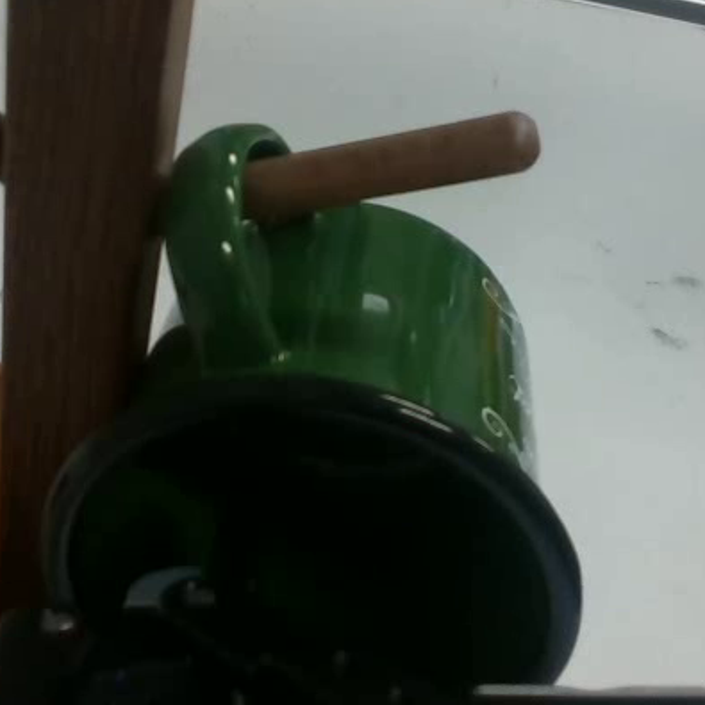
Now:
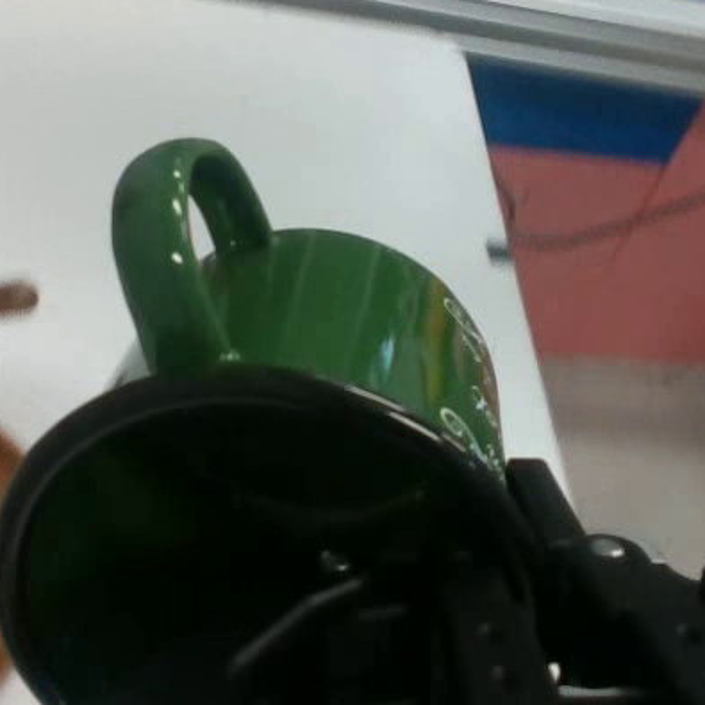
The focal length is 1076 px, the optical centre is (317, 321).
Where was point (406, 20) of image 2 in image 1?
hidden
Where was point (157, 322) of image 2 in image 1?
moved
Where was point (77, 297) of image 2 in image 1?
hidden
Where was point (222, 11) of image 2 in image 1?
out of view
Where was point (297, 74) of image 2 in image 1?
[548, 55]
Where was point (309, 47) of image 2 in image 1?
[558, 29]
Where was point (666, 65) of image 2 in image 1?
out of view
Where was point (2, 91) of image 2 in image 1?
[219, 53]
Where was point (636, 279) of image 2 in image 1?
out of view
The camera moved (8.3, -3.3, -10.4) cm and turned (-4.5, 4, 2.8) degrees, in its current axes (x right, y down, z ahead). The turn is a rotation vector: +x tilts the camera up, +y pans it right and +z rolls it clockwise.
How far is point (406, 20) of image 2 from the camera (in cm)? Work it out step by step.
In image 1: hidden, so can't triangulate
Estimated depth ≈ 88.0 cm
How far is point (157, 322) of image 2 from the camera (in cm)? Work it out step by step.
In image 1: it moved, so can't triangulate
Estimated depth ≈ 13.5 cm
